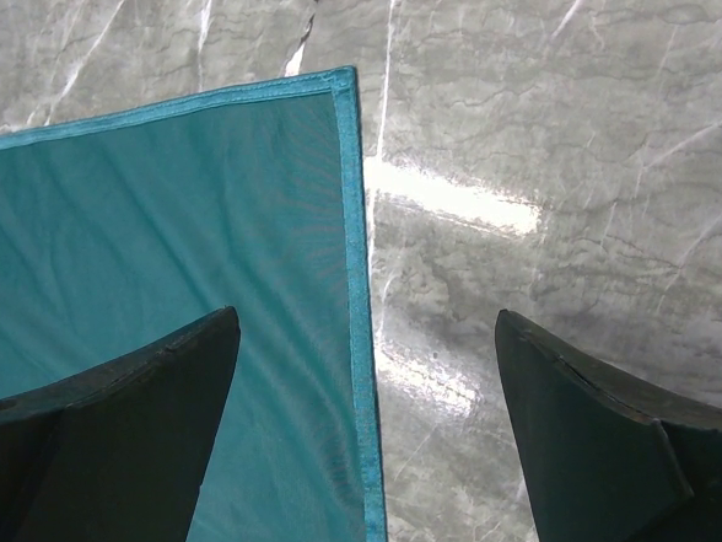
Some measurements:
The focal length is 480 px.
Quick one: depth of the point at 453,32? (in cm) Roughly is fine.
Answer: 17
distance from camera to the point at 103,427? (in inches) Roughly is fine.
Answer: 3
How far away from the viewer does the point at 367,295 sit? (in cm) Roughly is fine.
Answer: 20
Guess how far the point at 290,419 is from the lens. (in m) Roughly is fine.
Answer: 0.22
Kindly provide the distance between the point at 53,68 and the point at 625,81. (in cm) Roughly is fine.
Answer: 31
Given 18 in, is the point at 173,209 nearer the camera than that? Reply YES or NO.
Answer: YES.
